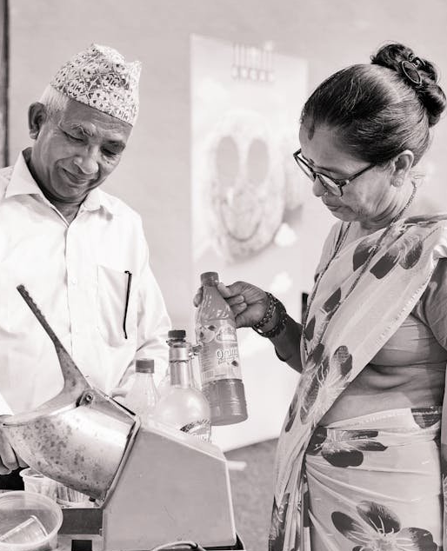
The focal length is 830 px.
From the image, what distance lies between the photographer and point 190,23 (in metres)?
5.14

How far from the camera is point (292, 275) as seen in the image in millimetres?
5082

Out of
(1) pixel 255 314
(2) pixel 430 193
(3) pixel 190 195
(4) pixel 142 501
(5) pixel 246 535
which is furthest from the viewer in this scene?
(2) pixel 430 193

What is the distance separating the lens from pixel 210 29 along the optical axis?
5170 millimetres

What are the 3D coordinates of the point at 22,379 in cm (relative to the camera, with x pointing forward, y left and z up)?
(179, 44, -23)

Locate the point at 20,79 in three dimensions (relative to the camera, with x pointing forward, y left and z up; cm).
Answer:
(498, 121, 117)

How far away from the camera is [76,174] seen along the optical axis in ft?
5.88

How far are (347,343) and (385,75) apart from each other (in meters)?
0.46

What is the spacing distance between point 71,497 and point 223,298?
52cm

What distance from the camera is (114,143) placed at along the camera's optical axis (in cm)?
179

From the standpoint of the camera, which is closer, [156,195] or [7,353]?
[7,353]

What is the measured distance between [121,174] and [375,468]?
3.92 metres

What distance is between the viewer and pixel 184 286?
5.26 m

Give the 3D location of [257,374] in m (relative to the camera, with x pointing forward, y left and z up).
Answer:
(4.89, -0.20, -0.58)

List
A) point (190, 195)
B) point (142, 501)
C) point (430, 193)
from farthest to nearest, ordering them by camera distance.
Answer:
point (430, 193), point (190, 195), point (142, 501)

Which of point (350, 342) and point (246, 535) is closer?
point (350, 342)

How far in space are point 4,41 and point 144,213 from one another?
1298 millimetres

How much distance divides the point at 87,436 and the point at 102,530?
15 centimetres

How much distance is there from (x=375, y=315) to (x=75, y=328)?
743 millimetres

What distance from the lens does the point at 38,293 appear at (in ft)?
6.02

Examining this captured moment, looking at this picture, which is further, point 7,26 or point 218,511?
point 7,26

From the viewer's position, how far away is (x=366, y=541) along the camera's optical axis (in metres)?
1.41

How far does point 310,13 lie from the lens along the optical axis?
5352 millimetres
